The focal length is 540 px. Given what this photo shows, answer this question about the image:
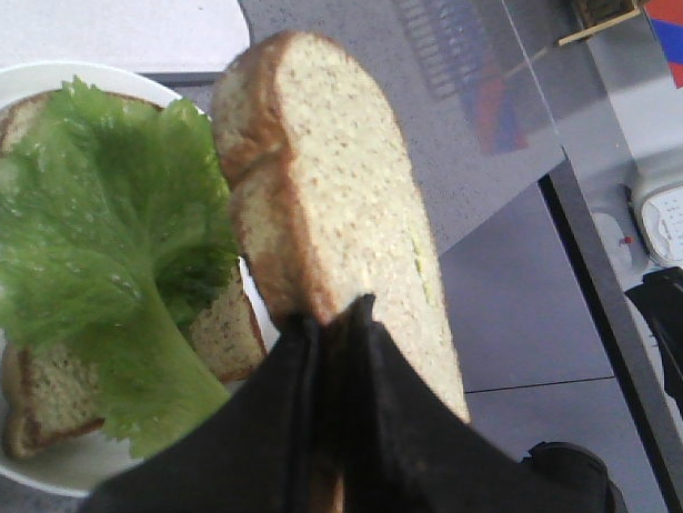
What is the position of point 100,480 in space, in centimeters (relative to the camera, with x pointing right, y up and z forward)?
(-9.0, -8.4, 20.9)

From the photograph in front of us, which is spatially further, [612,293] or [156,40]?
[612,293]

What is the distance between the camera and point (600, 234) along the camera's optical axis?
91.4 centimetres

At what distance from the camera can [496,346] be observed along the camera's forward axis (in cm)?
100.8

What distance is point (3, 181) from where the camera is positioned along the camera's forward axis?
20.4 centimetres

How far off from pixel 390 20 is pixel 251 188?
1.639ft

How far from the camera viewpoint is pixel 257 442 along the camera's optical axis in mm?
71

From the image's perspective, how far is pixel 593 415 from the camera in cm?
95.4

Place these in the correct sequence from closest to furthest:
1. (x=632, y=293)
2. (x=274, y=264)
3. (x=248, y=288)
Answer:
1. (x=274, y=264)
2. (x=248, y=288)
3. (x=632, y=293)

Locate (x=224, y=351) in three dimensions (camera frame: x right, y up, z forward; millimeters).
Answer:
(-56, -45, 262)

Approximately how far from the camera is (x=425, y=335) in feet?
0.50

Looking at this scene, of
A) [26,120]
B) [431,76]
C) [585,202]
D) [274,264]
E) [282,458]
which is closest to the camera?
[282,458]

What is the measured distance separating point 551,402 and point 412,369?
987mm

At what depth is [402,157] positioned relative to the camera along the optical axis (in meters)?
0.16

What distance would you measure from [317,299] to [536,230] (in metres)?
0.89

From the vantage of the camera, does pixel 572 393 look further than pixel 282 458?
Yes

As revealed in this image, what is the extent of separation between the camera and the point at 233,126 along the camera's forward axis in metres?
0.12

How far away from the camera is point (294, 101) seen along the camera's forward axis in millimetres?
120

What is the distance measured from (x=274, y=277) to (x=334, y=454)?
0.123 ft

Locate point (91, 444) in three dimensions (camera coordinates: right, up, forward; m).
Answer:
(-0.097, -0.073, 0.216)

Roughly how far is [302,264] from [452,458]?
0.05m

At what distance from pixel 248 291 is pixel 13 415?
127mm

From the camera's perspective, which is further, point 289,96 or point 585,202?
point 585,202
